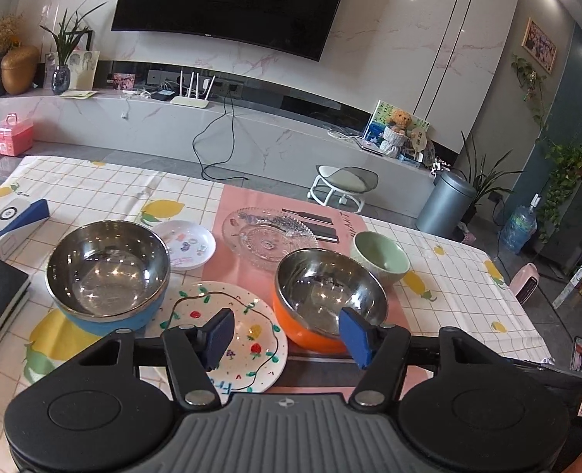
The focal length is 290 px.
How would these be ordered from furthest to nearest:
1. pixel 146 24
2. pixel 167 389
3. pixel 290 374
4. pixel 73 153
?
pixel 73 153, pixel 146 24, pixel 290 374, pixel 167 389

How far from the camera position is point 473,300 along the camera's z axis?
0.497 metres

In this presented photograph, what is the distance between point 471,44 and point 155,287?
216.2 centimetres

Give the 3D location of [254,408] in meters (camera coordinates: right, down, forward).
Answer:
(-0.008, 0.038, 0.055)

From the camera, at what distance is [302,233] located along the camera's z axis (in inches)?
18.98

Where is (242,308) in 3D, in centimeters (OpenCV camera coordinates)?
(-5.5, 8.3, 32.0)

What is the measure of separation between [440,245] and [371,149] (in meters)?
1.078

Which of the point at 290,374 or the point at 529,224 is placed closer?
the point at 290,374

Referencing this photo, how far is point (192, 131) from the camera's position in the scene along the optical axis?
4.571 ft

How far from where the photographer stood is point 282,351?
285 mm

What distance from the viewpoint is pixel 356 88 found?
153.9 centimetres

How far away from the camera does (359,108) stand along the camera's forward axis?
1.618 metres

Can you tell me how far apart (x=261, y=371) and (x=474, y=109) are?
2148 millimetres

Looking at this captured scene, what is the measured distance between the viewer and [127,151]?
140.0 centimetres

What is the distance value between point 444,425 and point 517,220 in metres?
2.761

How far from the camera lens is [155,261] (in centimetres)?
26.9

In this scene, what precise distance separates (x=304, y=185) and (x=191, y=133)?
0.688 metres

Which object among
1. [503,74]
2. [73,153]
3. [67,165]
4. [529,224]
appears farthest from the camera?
[529,224]

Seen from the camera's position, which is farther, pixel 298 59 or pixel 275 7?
pixel 298 59

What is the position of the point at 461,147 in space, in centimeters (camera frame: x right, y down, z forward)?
(124.1, -65.1, 176.8)

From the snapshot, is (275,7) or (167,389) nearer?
(167,389)

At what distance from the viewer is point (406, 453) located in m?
0.040

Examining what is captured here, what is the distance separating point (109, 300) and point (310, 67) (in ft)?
5.329
